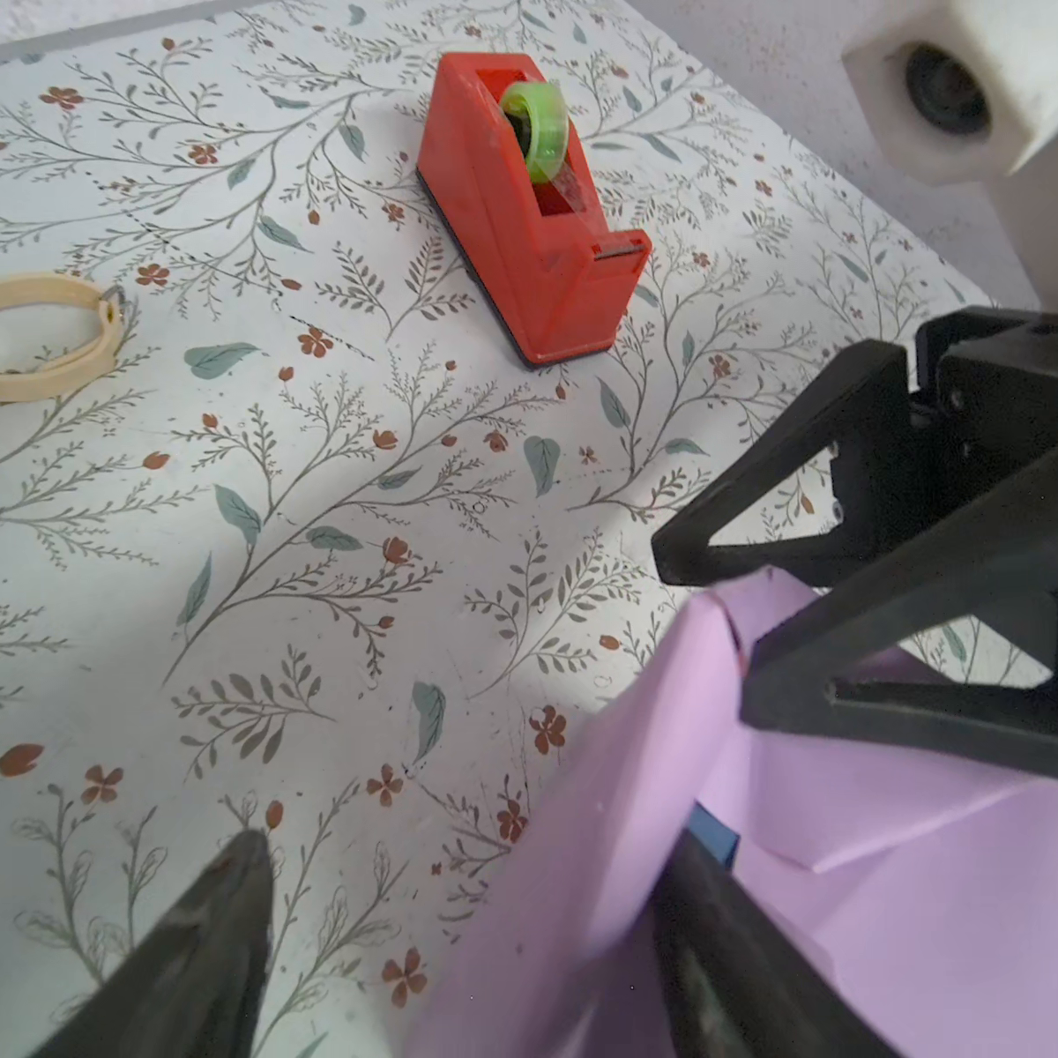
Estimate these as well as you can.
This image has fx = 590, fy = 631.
Operator: How far away from the viewer does the green roll located at <534, 100> sit, in millimetres?
Robot: That's 294 millimetres.
Operator: Let's figure out how wide the red tape dispenser located at <505, 174> is. Use millimetres.
Robot: Close to 77 millimetres.
